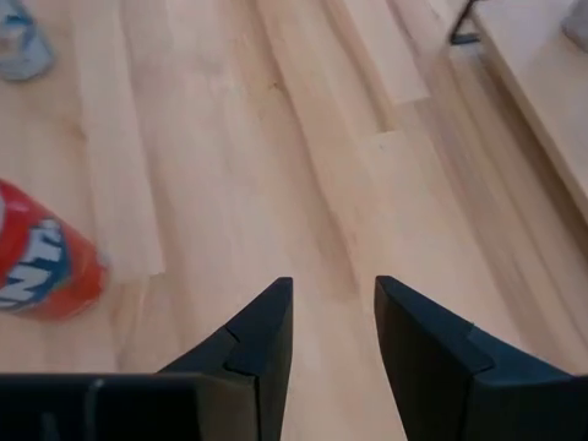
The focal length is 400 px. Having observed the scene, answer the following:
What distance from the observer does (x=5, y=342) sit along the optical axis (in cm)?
28.2

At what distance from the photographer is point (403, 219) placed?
1.102 ft

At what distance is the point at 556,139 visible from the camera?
1.053 feet

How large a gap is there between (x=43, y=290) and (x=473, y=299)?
0.300m

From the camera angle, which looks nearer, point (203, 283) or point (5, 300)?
point (5, 300)

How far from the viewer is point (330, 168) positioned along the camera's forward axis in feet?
1.148

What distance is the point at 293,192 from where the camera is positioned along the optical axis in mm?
339

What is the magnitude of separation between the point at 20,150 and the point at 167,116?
0.407ft

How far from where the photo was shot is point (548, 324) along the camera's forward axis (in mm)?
310

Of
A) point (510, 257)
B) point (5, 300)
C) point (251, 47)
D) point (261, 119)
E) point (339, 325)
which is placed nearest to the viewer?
point (5, 300)

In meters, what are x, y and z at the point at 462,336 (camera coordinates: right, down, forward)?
(0.030, 0.021, 0.070)

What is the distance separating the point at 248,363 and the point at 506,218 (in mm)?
341

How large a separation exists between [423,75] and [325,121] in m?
0.118

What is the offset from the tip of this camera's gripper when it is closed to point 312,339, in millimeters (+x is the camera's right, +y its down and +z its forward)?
(2, 70, 186)

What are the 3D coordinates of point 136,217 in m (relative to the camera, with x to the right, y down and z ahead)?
(-0.126, -0.003, 0.322)

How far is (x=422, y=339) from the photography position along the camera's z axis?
74 millimetres

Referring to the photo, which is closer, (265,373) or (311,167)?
(265,373)

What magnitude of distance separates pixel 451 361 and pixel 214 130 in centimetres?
32.6

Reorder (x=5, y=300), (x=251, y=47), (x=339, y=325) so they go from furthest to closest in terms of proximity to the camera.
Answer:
(x=251, y=47) → (x=339, y=325) → (x=5, y=300)

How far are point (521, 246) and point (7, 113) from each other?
459 mm

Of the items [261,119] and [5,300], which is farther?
[261,119]

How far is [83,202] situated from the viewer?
32.4 cm

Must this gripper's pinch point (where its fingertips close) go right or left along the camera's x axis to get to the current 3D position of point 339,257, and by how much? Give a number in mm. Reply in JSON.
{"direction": "right", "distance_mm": 24}

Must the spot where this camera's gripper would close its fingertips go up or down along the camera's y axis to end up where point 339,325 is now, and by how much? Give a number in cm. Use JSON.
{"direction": "down", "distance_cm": 6.0}

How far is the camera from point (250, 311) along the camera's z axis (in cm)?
8.2

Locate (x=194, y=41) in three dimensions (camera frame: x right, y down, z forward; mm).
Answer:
(-98, -177, 394)

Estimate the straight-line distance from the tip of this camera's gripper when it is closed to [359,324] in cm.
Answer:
20.5
